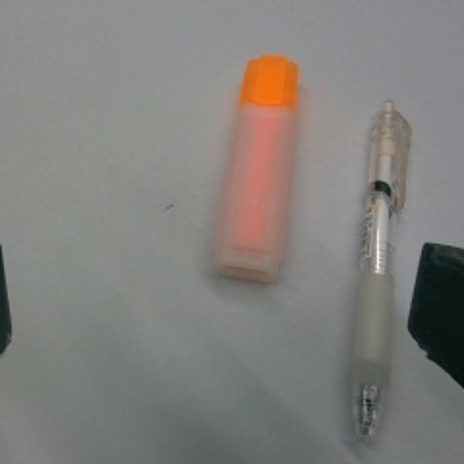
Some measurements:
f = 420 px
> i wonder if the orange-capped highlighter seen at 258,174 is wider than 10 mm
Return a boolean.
True
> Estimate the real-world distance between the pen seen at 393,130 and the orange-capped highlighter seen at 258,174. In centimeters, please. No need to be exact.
I'd say 7 cm.
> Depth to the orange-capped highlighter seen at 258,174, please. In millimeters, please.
164 mm or so.
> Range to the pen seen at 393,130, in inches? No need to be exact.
Roughly 7 in.
